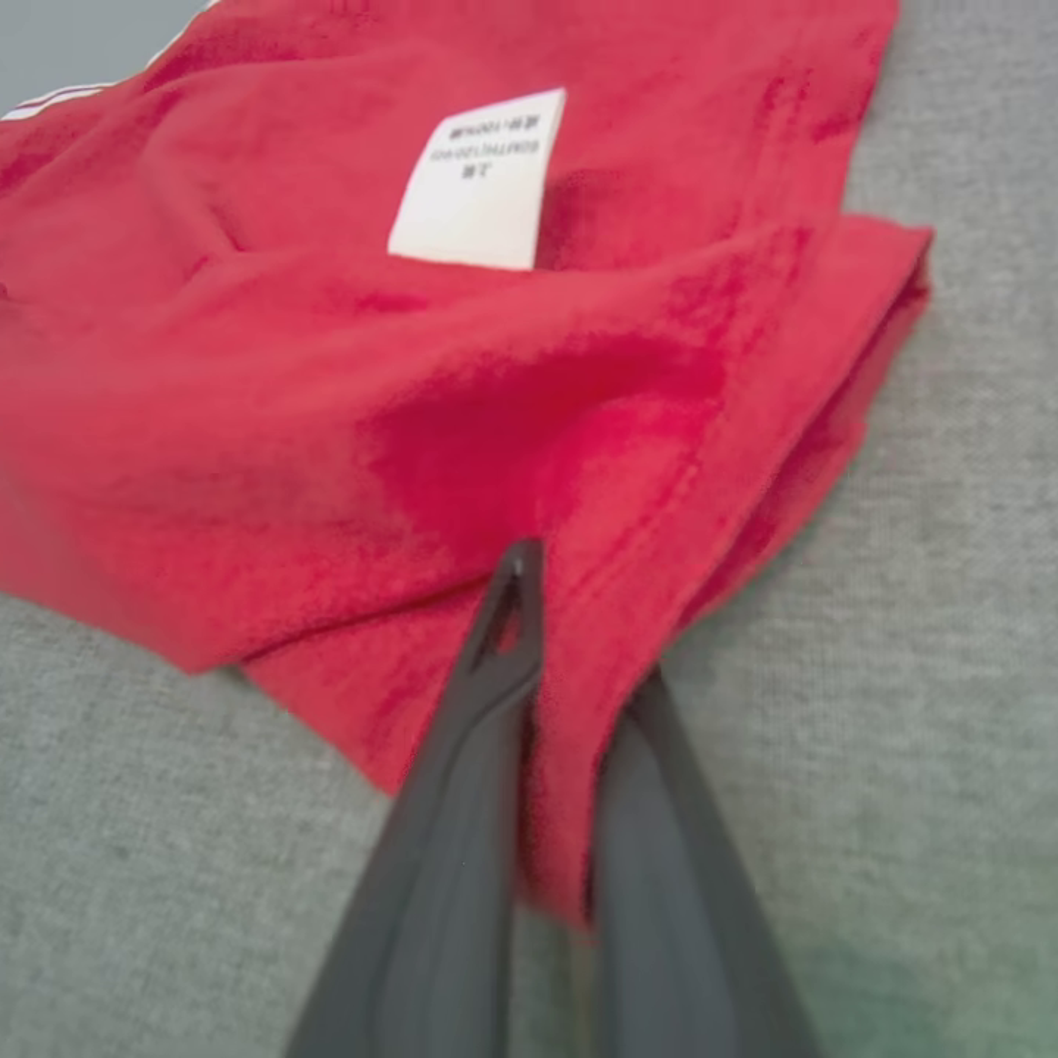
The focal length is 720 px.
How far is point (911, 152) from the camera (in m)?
0.126
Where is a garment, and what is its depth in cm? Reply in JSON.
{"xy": [218, 423], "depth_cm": 10.5}
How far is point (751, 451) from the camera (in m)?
0.091
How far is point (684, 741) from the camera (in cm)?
6.9
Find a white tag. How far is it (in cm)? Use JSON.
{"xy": [479, 178], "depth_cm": 12.2}
